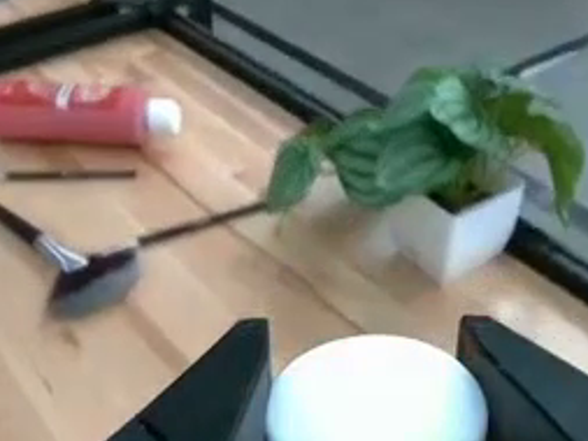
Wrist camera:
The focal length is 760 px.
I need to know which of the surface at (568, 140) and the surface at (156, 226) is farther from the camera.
the surface at (156, 226)
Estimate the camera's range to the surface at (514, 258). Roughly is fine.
approx. 53 centimeters
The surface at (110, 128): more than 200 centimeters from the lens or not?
no
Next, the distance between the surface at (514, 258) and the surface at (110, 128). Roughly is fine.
approx. 34 centimeters
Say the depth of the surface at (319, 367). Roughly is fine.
approx. 10 centimeters
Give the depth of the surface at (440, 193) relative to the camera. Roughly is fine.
approx. 47 centimeters
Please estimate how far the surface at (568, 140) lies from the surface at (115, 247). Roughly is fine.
approx. 32 centimeters
